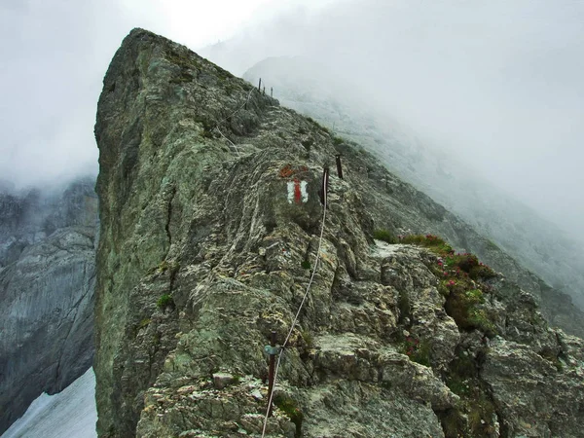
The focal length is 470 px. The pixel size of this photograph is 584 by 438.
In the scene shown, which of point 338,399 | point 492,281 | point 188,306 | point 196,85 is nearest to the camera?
point 338,399

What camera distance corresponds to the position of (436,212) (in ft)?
135

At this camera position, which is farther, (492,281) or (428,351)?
(492,281)

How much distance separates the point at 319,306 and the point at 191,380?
4216 millimetres

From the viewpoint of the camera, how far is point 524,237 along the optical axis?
58.1 meters

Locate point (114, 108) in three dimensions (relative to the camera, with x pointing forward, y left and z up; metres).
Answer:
(35.53, 13.50, 8.40)

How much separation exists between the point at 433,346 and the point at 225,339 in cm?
651

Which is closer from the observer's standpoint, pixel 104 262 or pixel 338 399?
pixel 338 399

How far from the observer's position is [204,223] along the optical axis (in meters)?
18.0

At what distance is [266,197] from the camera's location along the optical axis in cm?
1550

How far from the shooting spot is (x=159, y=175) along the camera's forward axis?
80.5ft

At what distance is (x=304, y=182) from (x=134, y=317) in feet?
24.1

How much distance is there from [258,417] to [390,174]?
113 feet

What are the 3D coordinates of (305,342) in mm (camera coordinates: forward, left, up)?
(11797, -332, -3107)

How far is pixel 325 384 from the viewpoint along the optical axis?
11.2 metres

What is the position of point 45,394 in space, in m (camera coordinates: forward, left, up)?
(79.31, 41.86, -29.81)

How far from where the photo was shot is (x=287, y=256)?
13.7 metres

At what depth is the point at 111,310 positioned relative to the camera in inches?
1030

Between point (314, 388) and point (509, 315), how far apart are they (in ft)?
29.3

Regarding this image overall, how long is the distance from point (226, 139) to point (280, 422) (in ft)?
63.4

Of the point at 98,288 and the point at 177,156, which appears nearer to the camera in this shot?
the point at 177,156

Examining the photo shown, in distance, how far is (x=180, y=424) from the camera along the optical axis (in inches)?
374

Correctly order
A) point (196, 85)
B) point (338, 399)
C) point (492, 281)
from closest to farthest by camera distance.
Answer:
point (338, 399), point (492, 281), point (196, 85)
